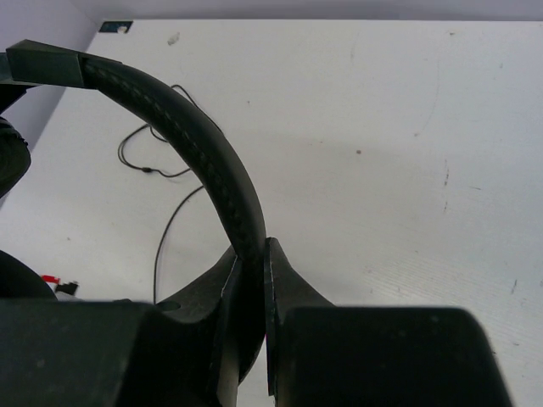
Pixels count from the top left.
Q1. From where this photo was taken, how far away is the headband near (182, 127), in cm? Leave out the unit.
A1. 10.3

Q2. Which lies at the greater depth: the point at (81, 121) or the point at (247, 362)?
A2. point at (81, 121)

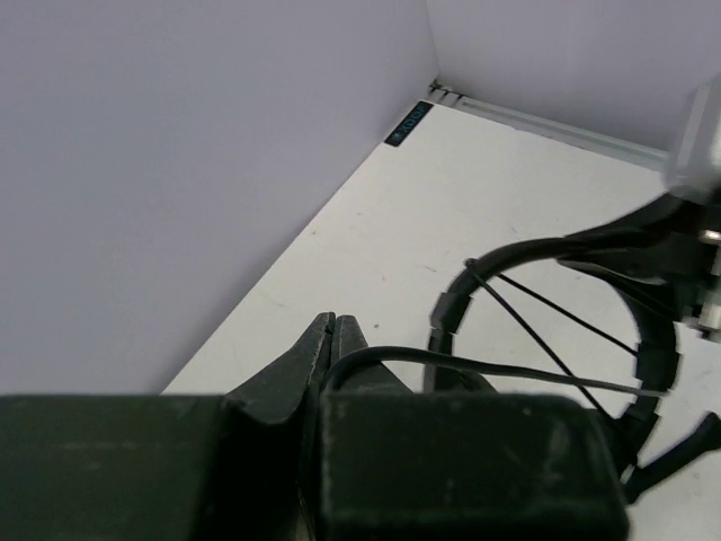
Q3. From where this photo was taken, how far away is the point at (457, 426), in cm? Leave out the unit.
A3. 3.2

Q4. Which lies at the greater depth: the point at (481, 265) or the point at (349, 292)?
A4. point at (349, 292)

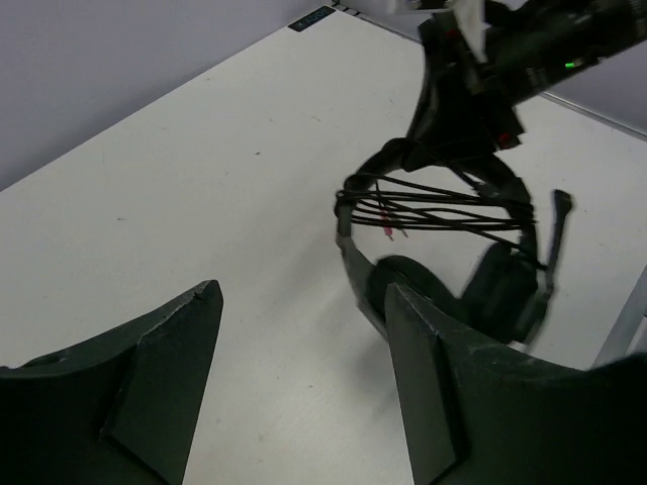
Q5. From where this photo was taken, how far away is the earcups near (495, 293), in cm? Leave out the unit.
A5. 27.8

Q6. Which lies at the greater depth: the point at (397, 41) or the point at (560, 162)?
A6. point at (397, 41)

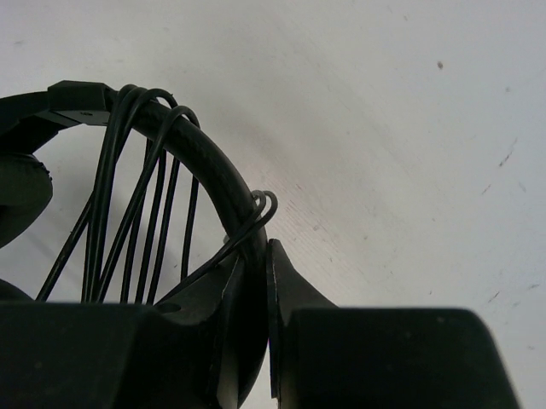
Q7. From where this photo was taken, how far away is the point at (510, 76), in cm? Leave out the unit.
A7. 32.3

